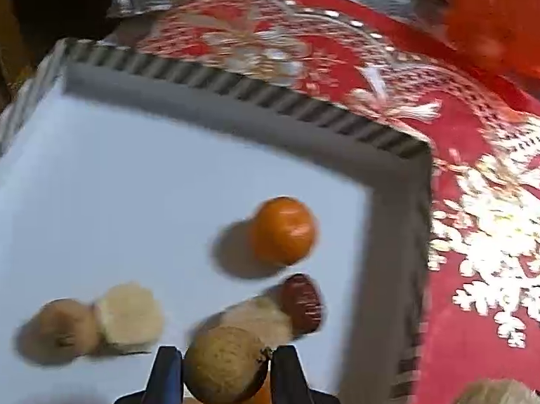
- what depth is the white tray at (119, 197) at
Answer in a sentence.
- The white tray at (119, 197) is at a depth of 221 mm.
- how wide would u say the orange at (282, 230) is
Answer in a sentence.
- The real width of the orange at (282, 230) is roughly 33 mm.
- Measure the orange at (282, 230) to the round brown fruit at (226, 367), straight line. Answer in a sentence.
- As the crow flies, the orange at (282, 230) to the round brown fruit at (226, 367) is 94 mm.
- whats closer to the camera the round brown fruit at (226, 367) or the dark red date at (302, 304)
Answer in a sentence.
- For the round brown fruit at (226, 367) versus the dark red date at (302, 304), closer to the camera is the round brown fruit.
